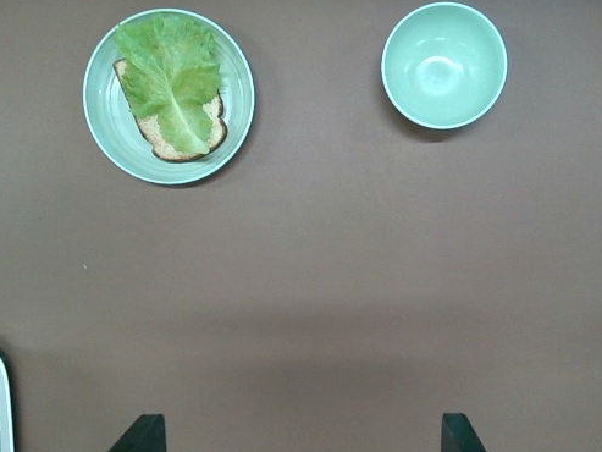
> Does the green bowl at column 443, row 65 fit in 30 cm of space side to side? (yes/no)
yes
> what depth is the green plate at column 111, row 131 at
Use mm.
554
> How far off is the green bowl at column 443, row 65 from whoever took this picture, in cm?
54.6
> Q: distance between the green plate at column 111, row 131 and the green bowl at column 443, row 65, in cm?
39.6
